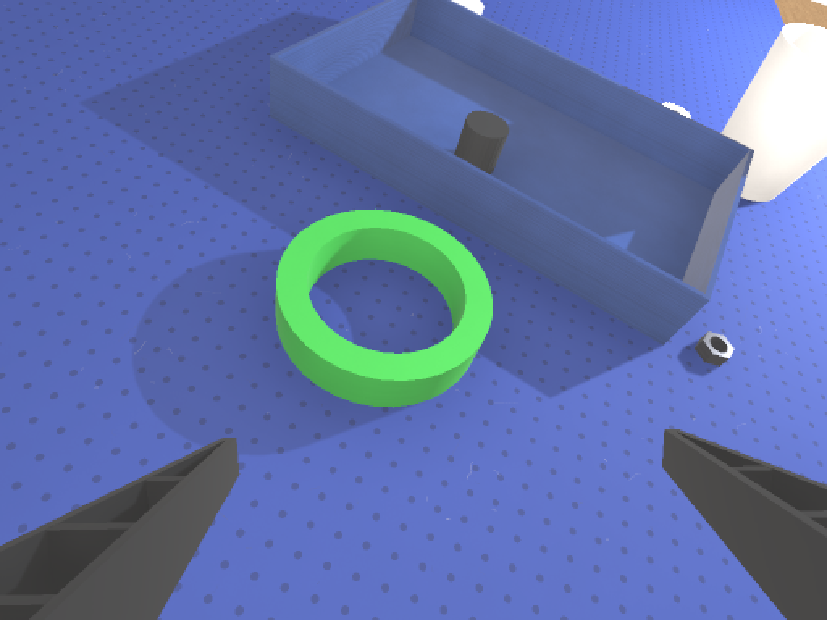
> Hey, is the hand aimed at the roll of tape at (361, 365) to within about 0.7 inches?
No.
> Hey, is the hand aimed at the cap at (482, 139) to within about 2 inches?
No.
> Please give the three-axis offset from the jaws to the tray at (548, 154). Use inches.
3.4 inches to the right, 4.0 inches up and 11.0 inches forward, gripper frame.
> Quick check: fingertips to the cap at (482, 139), along the approach axis, how far, in inches?
8.8 inches ahead.
> I want to know the distance between the gripper fingertips and the cup at (784, 112). Use inches.
It's 14.6 inches.
> Give the lateral move that would center the gripper on the nut at (714, 349). Use inches.
It comes to 6.1 inches to the right.
> the move, not forward, that aims the claw at the spot at pixel (338, 147), in inches?
Move the gripper 2.3 inches to the left and 3.9 inches up.
> How much more forward travel do the fingers need to be level with the nut at (714, 349), in inches?
Around 6.5 inches forward.
